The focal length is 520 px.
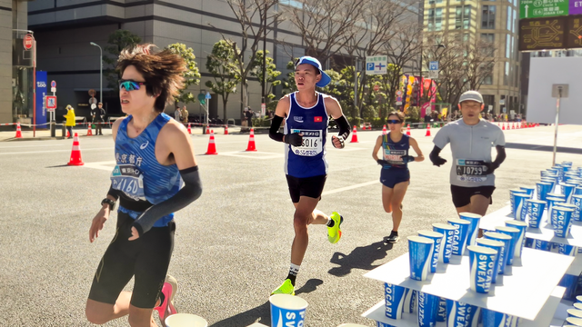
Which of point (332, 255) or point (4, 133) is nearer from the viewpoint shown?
point (332, 255)

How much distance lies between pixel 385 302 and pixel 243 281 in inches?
101

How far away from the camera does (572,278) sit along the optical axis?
3645mm

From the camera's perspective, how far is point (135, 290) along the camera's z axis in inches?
114

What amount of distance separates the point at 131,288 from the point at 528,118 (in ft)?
34.3

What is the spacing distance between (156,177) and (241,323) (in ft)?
5.60

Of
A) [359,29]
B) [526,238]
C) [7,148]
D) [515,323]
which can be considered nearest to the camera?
[515,323]

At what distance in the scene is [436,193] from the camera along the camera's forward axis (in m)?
11.1

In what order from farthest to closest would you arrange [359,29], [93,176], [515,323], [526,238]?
[359,29]
[93,176]
[526,238]
[515,323]

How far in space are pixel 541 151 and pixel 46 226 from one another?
73.7 ft

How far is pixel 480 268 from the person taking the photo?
252 centimetres

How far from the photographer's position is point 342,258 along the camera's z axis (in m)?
6.14

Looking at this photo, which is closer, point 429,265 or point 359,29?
point 429,265

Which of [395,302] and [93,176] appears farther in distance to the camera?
[93,176]

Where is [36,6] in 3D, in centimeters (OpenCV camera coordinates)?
(-2647, -1633, 5425)

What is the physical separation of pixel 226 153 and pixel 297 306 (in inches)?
658

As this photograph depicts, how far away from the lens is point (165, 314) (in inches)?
134

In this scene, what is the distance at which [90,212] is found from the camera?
835cm

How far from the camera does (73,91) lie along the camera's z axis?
175 feet

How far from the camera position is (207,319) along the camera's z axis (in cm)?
418

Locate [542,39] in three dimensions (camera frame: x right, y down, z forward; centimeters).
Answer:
(1069, -528, 2216)

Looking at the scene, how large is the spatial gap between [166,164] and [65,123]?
24.7 meters

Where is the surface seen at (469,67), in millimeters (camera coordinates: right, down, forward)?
(25874, -13891, 75438)
